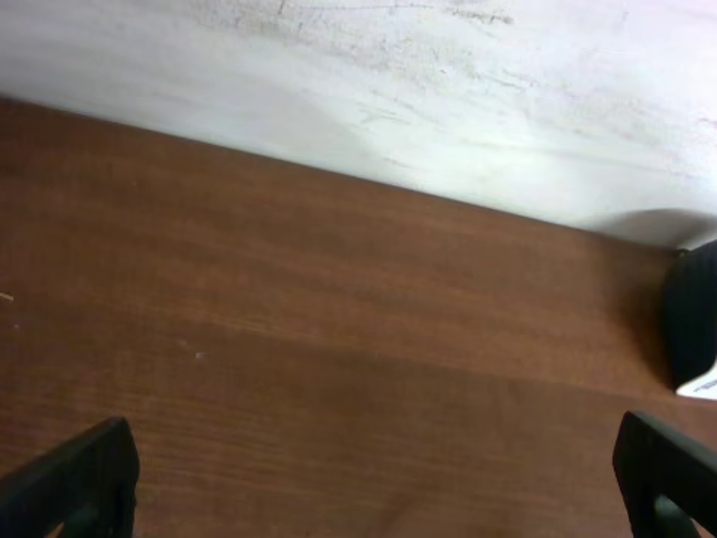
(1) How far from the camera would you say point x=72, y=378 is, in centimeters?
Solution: It's about 31.3 centimeters away.
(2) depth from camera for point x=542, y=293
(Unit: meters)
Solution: Close to 0.409 meters.
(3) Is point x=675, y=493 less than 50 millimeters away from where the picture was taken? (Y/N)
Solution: N.
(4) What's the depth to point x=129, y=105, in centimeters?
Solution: Close to 38.3 centimeters.
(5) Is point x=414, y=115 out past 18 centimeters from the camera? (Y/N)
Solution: Y.
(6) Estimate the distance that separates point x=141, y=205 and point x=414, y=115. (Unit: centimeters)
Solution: roughly 21.5 centimeters
